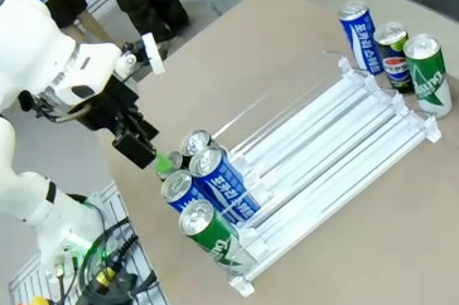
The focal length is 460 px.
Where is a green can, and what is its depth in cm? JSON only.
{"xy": [202, 223], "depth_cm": 56.2}
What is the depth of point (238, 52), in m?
0.99
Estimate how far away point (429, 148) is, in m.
0.66
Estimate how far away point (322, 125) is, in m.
0.76
